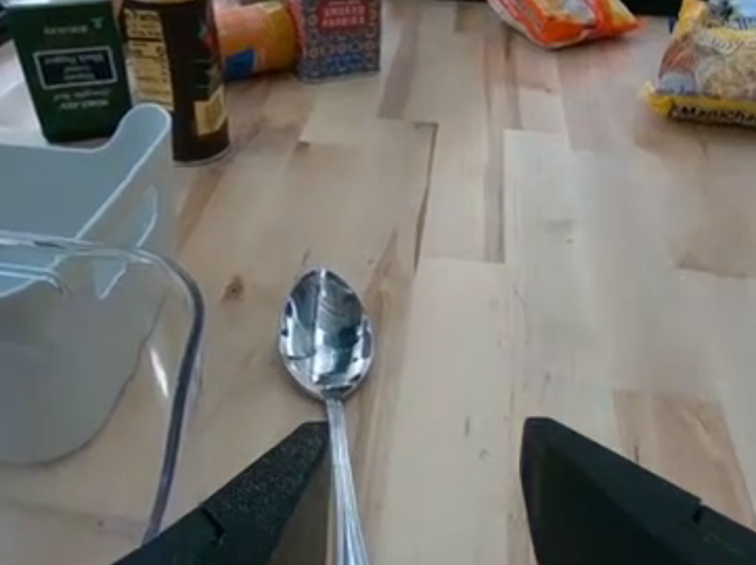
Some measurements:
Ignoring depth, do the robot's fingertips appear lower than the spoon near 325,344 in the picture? Yes
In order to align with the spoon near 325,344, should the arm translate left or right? Left
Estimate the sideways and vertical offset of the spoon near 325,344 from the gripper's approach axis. 2.7 cm left, 4.3 cm down
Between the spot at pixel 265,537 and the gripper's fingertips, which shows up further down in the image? The spot at pixel 265,537
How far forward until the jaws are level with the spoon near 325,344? 15.7 cm
